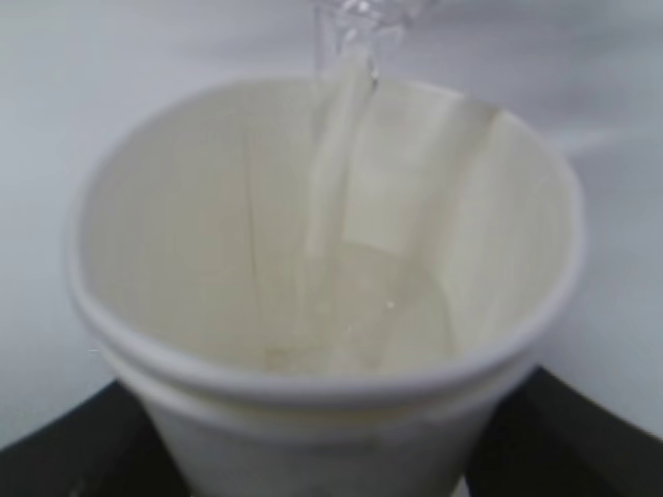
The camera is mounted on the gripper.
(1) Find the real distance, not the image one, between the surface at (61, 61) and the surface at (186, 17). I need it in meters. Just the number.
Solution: 0.071
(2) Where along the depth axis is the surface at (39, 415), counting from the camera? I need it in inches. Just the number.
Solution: 6.1
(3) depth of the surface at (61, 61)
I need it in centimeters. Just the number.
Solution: 26.4
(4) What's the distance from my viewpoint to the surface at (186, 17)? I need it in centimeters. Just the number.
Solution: 29.1
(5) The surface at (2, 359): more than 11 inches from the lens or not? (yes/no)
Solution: no
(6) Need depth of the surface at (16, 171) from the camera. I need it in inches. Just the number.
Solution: 8.6
